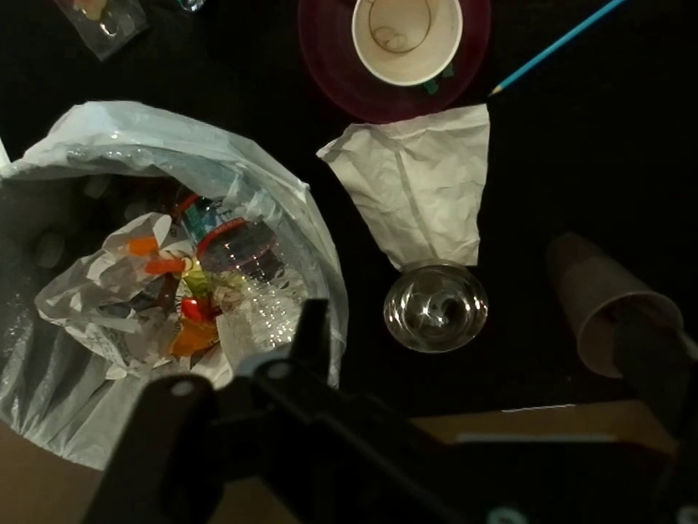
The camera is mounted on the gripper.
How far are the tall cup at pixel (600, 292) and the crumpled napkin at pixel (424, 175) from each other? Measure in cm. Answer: Around 22.4 centimetres
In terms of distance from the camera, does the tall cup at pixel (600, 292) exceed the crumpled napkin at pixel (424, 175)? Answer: Nope
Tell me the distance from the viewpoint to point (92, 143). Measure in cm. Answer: Around 34.1 centimetres
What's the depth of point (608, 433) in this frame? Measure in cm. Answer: Around 71.4 centimetres
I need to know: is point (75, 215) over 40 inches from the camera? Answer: Nope
